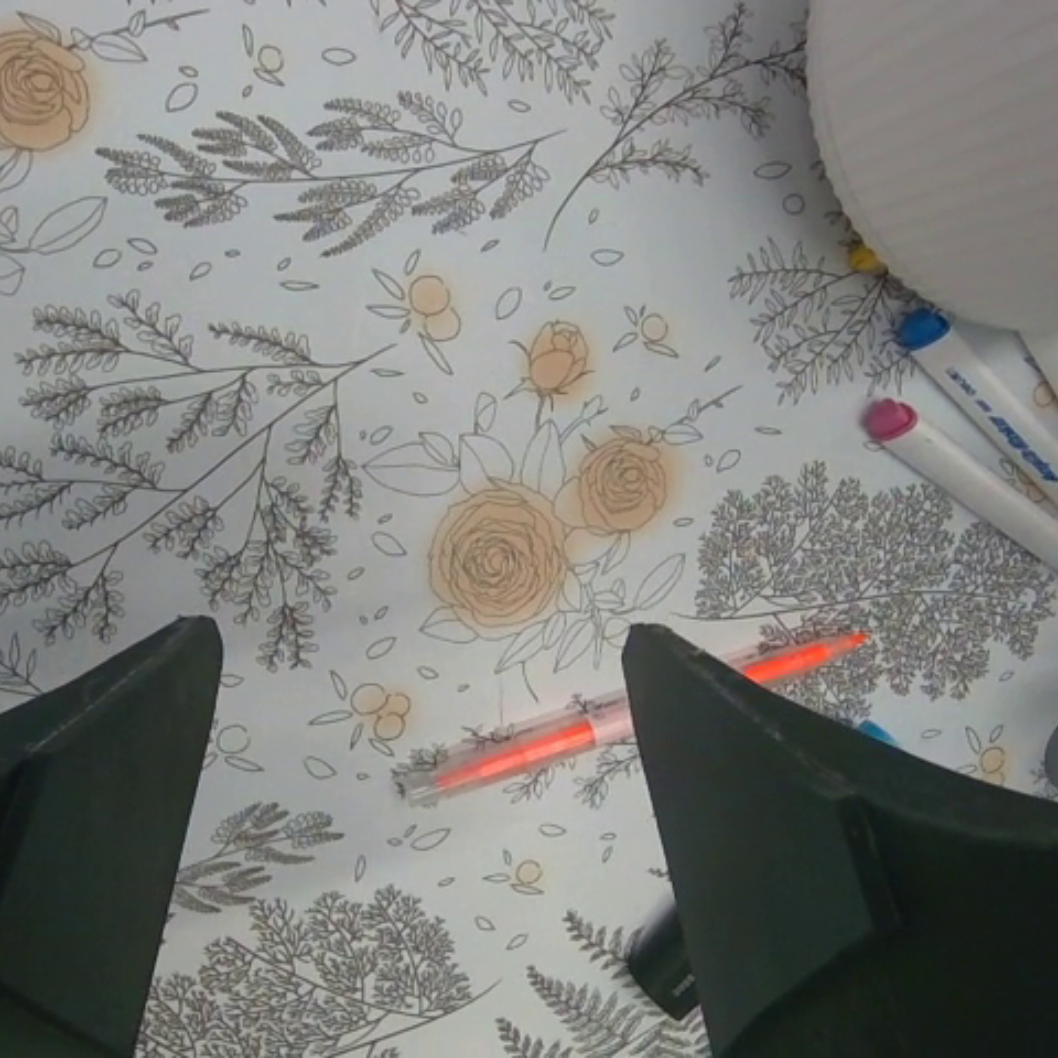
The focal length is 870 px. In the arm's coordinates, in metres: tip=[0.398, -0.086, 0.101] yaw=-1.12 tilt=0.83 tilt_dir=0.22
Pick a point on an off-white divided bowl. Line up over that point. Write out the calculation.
Off-white divided bowl: pixel (981, 122)
Where the gripper would land: (347, 582)
Gap right in the image: about 0.121 m
Gap up in the image: about 0.103 m
Image right, in the arm's axes = (cos(yaw), sin(yaw)) = (cos(-1.12), sin(-1.12)) = (0.436, -0.900)
Image up, in the arm's axes = (-sin(yaw), cos(yaw)) = (0.900, 0.436)
Move = gap right * image right + gap up * image up = 0.121 * (0.436, -0.900) + 0.103 * (0.900, 0.436) = (0.145, -0.064) m
New position = tip + move = (0.398, -0.086) + (0.145, -0.064) = (0.543, -0.150) m
Length of the move = sqrt(0.145^2 + (-0.064)^2) = 0.158 m
Already lined up (within 0.02 m)? 0.158 >= 0.02, so no
